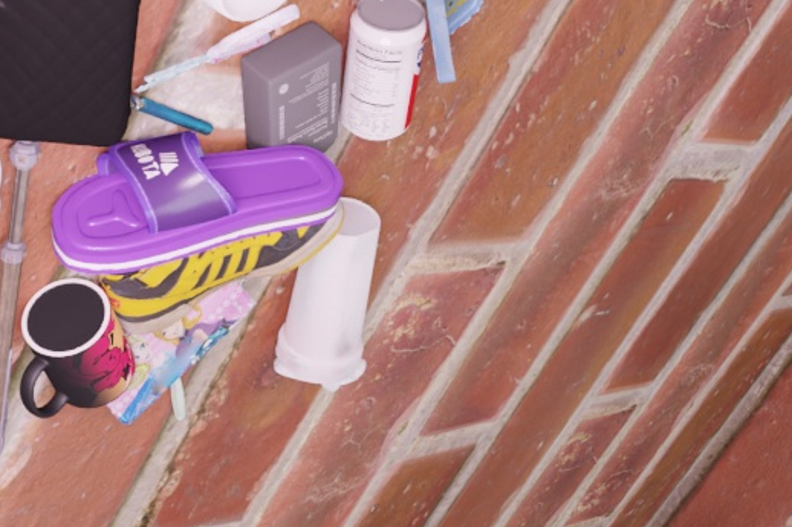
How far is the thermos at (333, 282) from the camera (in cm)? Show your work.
Edges: (346, 196), (326, 389)
Actual span parallel to the image plane ~ 20.9 cm
Apparent span = sqrt((346 - 326)**2 + (389 - 196)**2) = 194 px
Focal length ~ 1400 px
Depth = focal length * actual span / apparent span = 1400 * 20.9 / 194 = 150.8 cm
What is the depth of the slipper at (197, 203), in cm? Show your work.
Edges: (51, 234), (331, 161)
Actual span parallel to the image plane ~ 24.7 cm
Apparent span = sqrt((331 - 51)**2 + (234 - 161)**2) = 289 px
Depth = focal length * actual span / apparent span = 1400 * 24.7 / 289 = 119.7 cm
